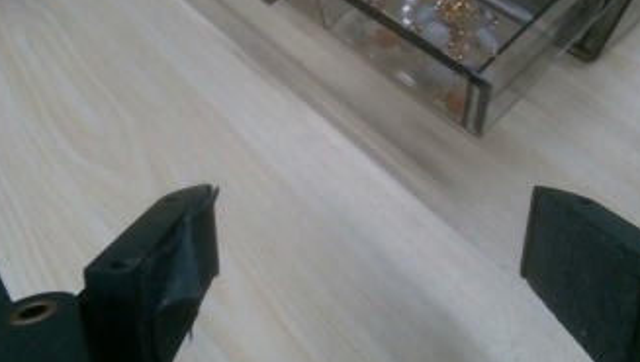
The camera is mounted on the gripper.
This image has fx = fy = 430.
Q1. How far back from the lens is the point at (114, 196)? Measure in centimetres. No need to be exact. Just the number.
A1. 18

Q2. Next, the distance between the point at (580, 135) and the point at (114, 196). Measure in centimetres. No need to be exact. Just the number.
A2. 19

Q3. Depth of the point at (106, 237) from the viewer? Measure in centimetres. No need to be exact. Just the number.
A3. 17

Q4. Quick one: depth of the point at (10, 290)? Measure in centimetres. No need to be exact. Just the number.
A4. 17

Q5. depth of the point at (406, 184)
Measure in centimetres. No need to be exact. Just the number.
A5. 17

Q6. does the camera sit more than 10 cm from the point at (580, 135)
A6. yes

